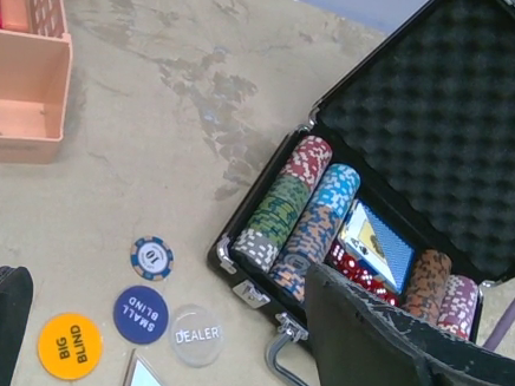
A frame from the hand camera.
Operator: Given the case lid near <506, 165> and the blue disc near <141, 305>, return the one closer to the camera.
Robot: the blue disc
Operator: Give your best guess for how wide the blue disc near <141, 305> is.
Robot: approx. 4.6 centimeters
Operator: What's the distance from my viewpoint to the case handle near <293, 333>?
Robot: approx. 44.6 centimeters
